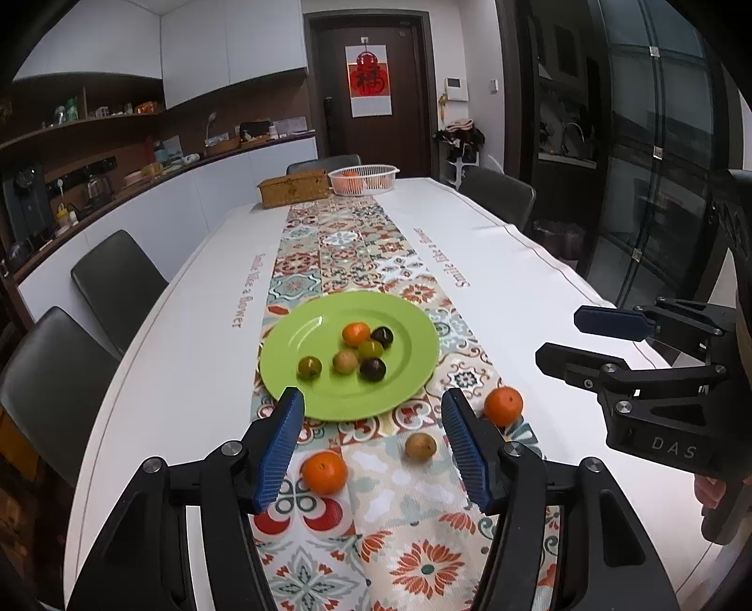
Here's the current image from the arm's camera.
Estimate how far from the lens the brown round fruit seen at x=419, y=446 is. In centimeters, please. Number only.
23.5
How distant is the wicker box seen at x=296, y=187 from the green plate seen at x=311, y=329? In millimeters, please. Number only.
765
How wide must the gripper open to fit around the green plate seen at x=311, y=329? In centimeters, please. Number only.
21.6
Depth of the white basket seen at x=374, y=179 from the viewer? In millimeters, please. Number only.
919
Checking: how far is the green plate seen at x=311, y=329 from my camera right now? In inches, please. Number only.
15.6
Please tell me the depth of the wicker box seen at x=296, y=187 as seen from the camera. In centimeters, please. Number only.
94.9
